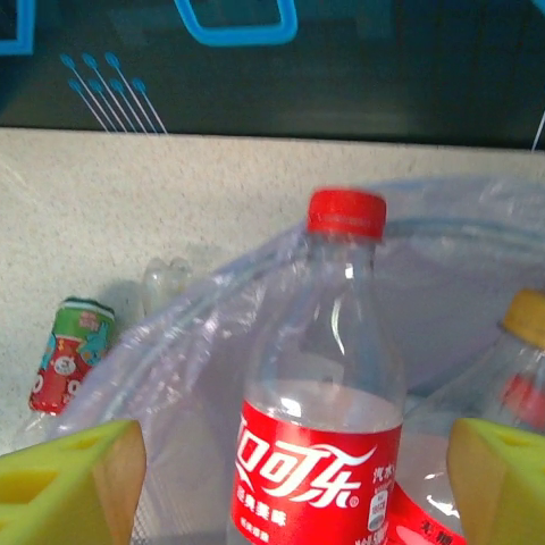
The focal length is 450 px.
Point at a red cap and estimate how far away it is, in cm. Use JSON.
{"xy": [338, 210], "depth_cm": 16.2}
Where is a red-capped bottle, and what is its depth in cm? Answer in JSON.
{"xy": [326, 383], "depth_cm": 15.5}
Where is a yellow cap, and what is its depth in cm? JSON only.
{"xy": [543, 320], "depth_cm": 16.5}
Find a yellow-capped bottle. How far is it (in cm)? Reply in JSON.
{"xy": [510, 388], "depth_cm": 17.6}
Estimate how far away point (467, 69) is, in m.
0.45
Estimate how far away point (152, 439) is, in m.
0.17
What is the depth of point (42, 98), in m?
0.67
